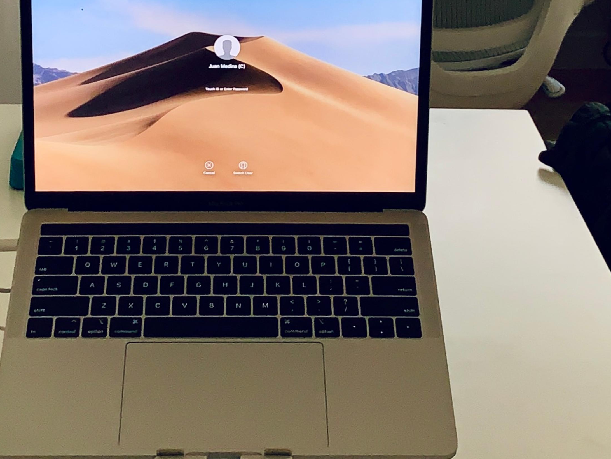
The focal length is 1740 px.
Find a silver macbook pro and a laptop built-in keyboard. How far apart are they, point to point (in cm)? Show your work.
Silver macbook pro: at (226, 206), depth ~ 132.9 cm
Laptop built-in keyboard: at (223, 281), depth ~ 127.4 cm
Offset across the image ~ 5.6 cm
Depth offset = 132.9 - 127.4 = 5.5 cm
Distance = sqrt(offset across the image**2 + depth offset**2) = sqrt(5.6**2 + 5.5**2) = 7.8 cm
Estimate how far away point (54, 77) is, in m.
1.328
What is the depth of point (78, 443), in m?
1.180
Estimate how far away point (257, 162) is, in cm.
132.5
